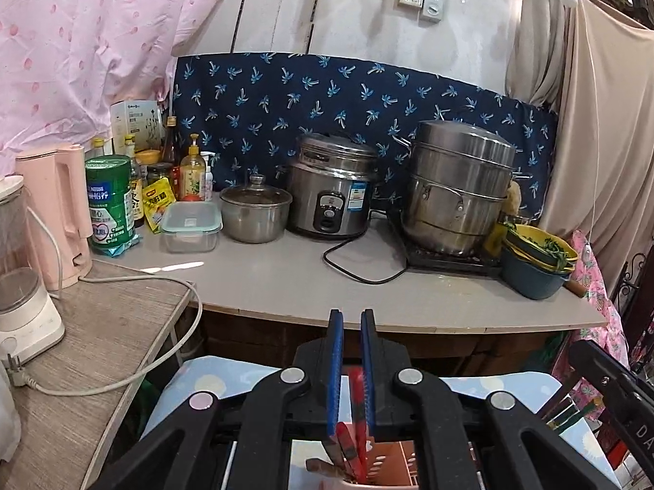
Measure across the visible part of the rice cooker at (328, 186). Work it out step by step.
Actual size ≈ 22.5 cm
Endpoints: (288, 179), (371, 194)
Apparent size = √((371 − 288)² + (194 − 179)²) = 84 px
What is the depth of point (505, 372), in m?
0.81
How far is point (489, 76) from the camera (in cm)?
99.7
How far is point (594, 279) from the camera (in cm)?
78.6
